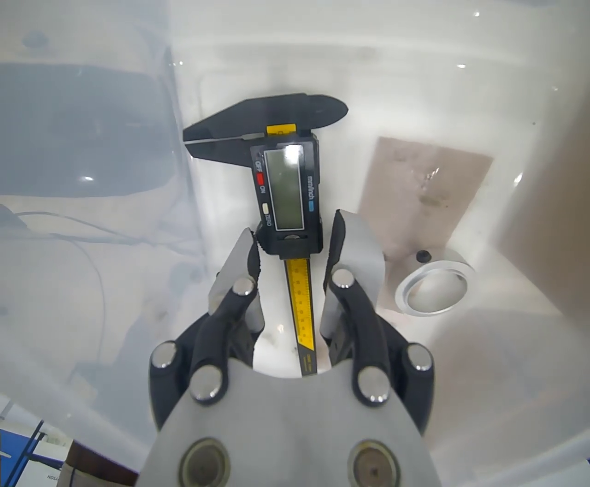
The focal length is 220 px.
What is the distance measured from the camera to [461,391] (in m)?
0.14

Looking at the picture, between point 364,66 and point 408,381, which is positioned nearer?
point 408,381

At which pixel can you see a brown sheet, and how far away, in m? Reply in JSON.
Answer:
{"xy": [423, 184], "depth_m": 0.111}

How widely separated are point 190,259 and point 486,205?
17.6 centimetres

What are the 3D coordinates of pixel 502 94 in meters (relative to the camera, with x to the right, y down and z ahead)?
(0.089, -0.060, 0.087)

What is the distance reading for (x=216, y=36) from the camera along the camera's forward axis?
81 millimetres

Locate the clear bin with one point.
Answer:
[322, 47]

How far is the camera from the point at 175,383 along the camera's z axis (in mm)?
62

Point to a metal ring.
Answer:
[433, 288]

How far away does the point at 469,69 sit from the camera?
83 mm

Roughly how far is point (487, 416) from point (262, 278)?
161mm

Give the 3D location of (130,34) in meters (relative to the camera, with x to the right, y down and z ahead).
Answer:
(-0.066, -0.080, 0.080)

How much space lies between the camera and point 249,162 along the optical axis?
9.9 centimetres

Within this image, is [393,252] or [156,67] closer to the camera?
[156,67]

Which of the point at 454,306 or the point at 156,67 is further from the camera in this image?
the point at 454,306

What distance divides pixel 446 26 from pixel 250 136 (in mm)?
87

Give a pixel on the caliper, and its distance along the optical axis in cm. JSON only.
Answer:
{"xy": [285, 193], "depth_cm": 9.9}

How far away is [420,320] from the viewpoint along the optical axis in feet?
0.55

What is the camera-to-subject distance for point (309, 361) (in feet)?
0.59

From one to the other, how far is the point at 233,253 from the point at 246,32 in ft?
0.30

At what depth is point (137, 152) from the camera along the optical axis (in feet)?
0.34
